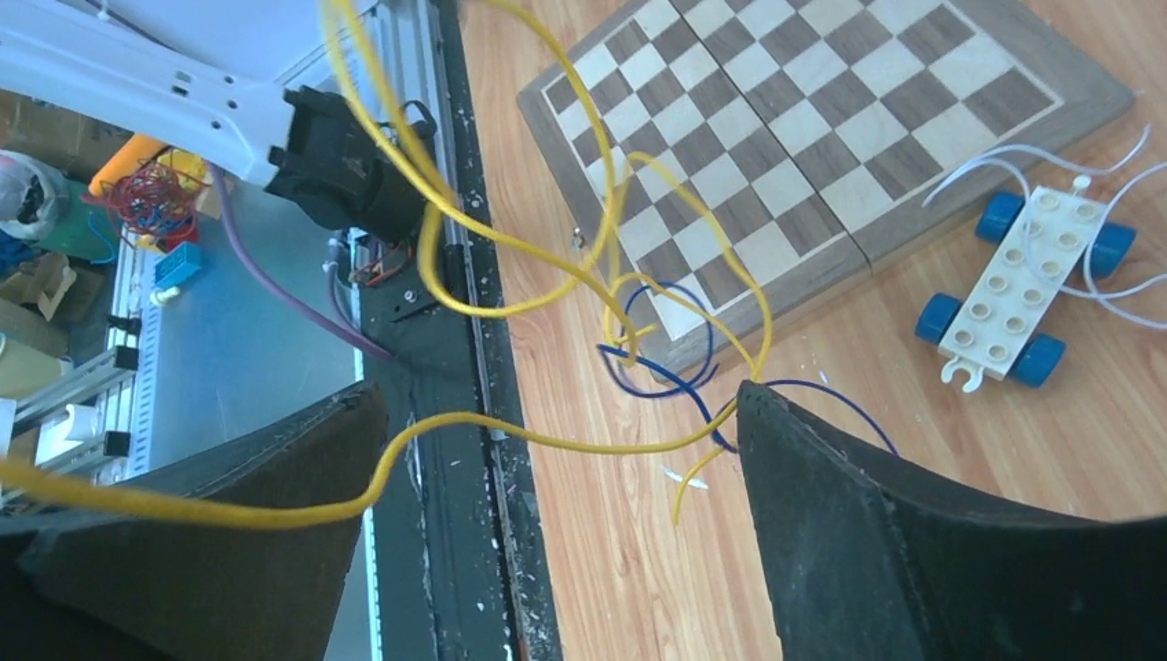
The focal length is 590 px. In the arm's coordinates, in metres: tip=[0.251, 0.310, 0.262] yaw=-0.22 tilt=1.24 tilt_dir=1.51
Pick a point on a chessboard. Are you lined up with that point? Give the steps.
Chessboard: pixel (808, 103)
Where the gripper would land if it went straight down: (749, 471)
Offset right in the picture ~ 0.065 m
Offset up in the picture ~ 0.222 m
Picture right, in the arm's axes = (cos(yaw), sin(yaw)) = (cos(-0.22), sin(-0.22)) = (0.976, -0.218)
Picture up, in the arm's axes = (-sin(yaw), cos(yaw)) = (0.218, 0.976)
Move = offset right * picture right + offset up * picture up = 0.065 * (0.976, -0.218) + 0.222 * (0.218, 0.976) = (0.112, 0.203) m
New position = tip + move = (0.251, 0.310) + (0.112, 0.203) = (0.363, 0.513) m
Length of the move = sqrt(0.112**2 + 0.203**2) = 0.232 m
Lined up (within 0.02 m)? 0.232 >= 0.02, so no
